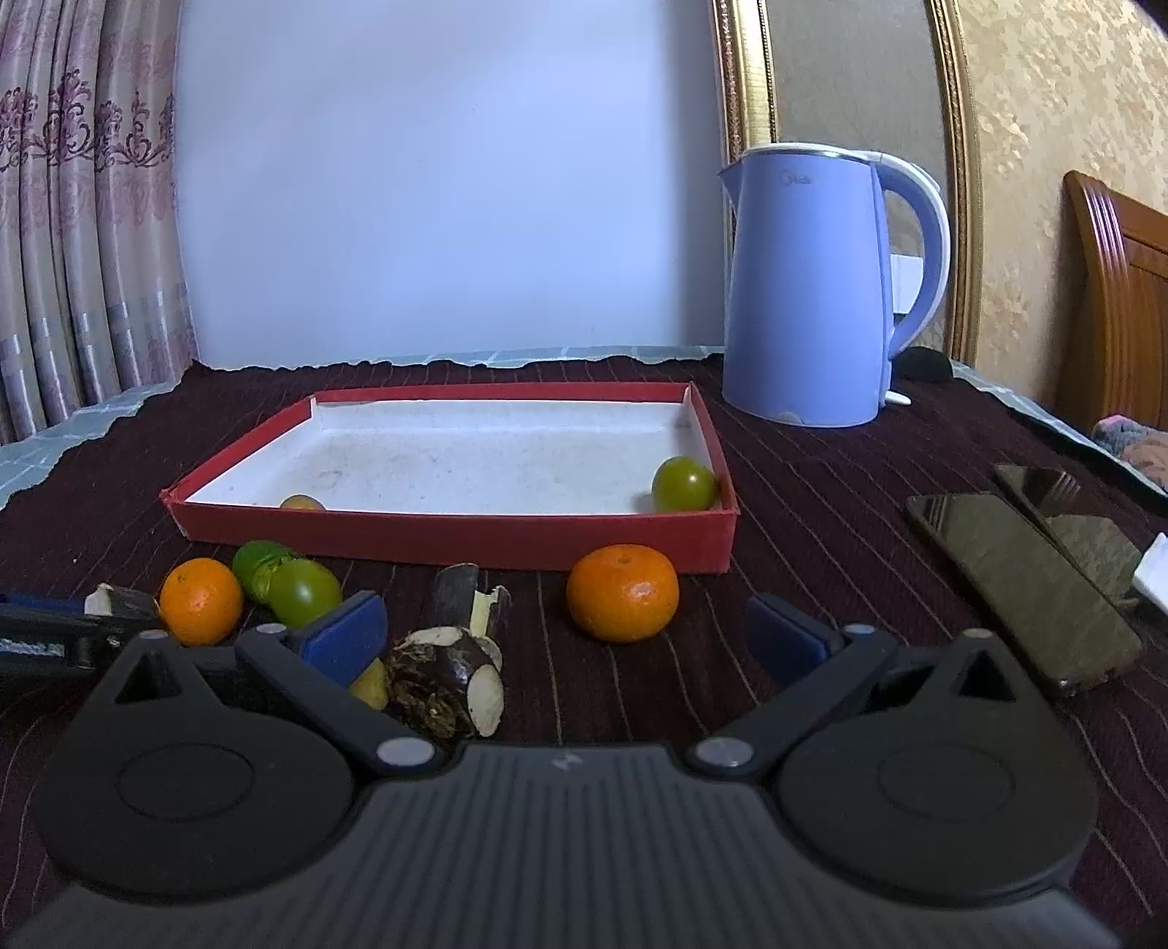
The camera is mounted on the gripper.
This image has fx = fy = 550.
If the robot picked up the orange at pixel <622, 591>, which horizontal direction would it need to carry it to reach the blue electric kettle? right
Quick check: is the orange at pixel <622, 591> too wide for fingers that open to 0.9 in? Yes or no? yes
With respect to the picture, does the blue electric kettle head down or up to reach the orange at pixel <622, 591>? down
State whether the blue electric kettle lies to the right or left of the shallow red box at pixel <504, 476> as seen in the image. right
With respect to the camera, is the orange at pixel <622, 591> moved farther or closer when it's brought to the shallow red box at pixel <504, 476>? farther
